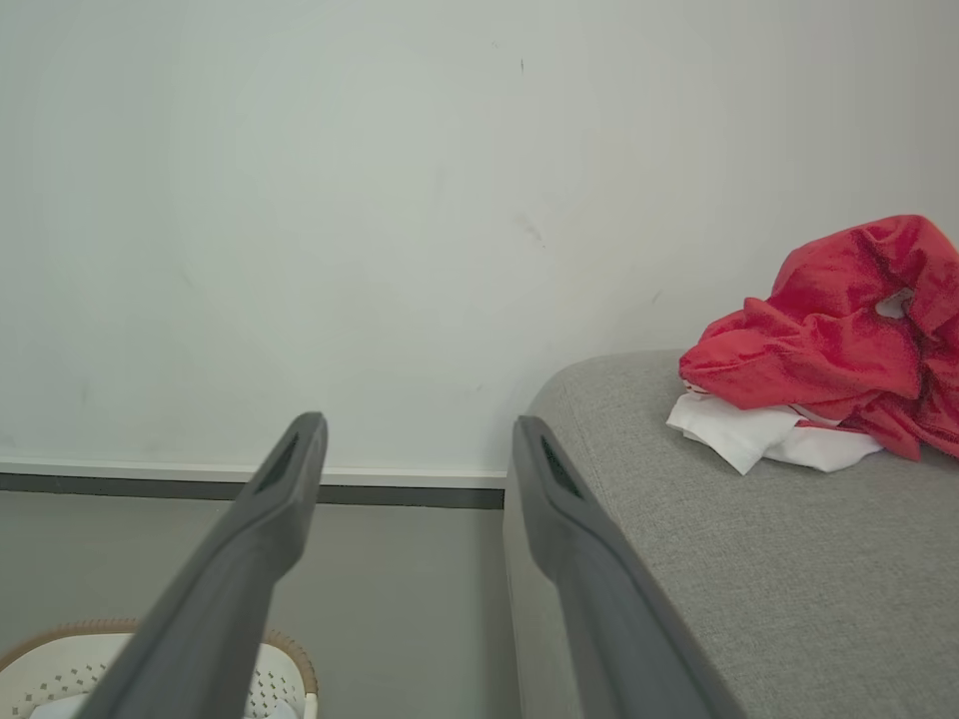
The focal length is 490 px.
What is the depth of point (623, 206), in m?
0.543
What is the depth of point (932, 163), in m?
0.493
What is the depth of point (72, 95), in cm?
52.2
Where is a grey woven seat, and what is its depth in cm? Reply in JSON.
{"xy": [787, 579], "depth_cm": 23.8}
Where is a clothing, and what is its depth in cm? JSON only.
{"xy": [862, 344], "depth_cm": 28.3}
